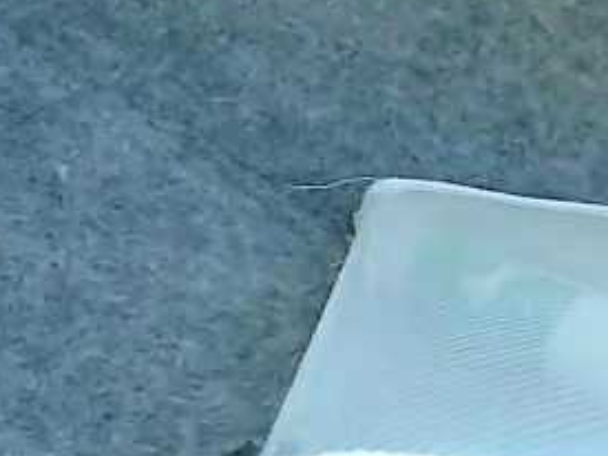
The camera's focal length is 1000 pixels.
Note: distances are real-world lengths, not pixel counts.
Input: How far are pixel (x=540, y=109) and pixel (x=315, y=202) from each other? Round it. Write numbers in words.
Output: Seven centimetres
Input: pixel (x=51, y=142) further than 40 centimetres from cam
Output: No
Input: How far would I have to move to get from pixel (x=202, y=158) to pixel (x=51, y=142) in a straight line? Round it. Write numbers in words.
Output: Four centimetres
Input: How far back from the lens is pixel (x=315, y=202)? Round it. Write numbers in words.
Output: Twenty-eight centimetres
